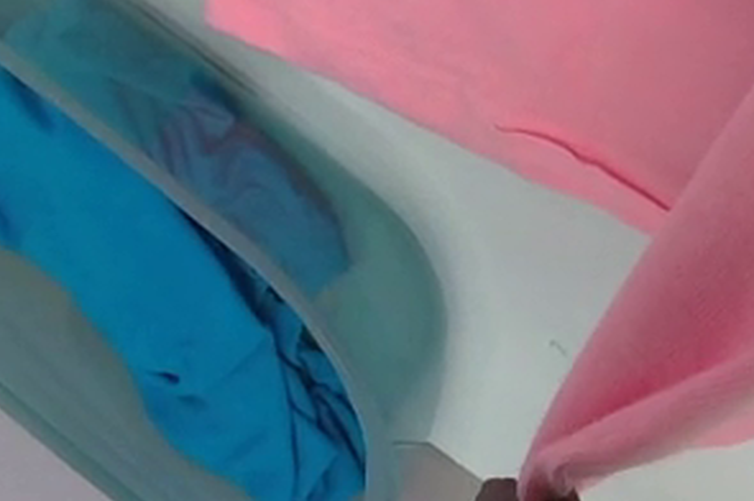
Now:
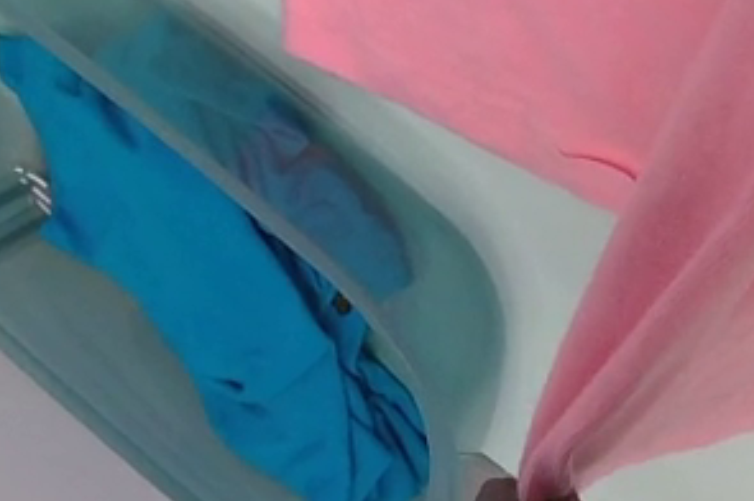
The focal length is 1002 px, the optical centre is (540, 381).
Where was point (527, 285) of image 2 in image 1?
[468, 267]
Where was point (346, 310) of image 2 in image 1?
[279, 298]
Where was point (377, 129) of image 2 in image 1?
[307, 106]
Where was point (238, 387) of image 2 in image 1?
[174, 379]
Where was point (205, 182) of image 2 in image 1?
[126, 165]
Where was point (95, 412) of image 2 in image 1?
[28, 409]
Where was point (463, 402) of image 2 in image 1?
[408, 391]
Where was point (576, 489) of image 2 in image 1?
on the gripper
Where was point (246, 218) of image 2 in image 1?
[172, 202]
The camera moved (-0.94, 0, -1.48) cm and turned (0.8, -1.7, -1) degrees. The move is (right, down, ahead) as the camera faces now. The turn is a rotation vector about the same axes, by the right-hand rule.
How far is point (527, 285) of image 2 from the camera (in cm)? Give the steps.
In image 1: (468, 267)
Lens distortion: small
With the camera's turn undone = (468, 267) rotated by (-0.8, 1.7, 1) degrees = (500, 280)
Disparity in x = 500 − 527 = -27 px
Pixels from centre = 500 − 540 = -40 px
Depth = (focal length × move right − pixels from centre × move ahead) / disparity = (1002 × (-0.94) − (-40) × (-1.48)) / (-27) = (-941.88 − 59.2) / (-27) = -1001.08 / (-27) = 37.1 cm
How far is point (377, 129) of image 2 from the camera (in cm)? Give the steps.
In image 1: (307, 106)
Lens distortion: small
With the camera's turn undone = (307, 106) rotated by (-0.8, 1.7, 1) degrees = (344, 119)
Disparity in x = 344 − 377 = -33 px
Pixels from centre = 344 − 540 = -196 px
Depth = (focal length × move right − pixels from centre × move ahead) / disparity = (1002 × (-0.94) − (-196) × (-1.48)) / (-33) = (-941.88 − 290.08) / (-33) = -1231.96 / (-33) = 37.3 cm
